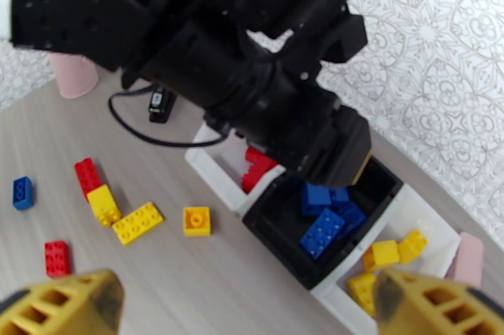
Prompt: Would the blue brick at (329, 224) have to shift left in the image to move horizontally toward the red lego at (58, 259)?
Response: yes

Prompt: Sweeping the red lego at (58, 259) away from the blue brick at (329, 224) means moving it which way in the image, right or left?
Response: left

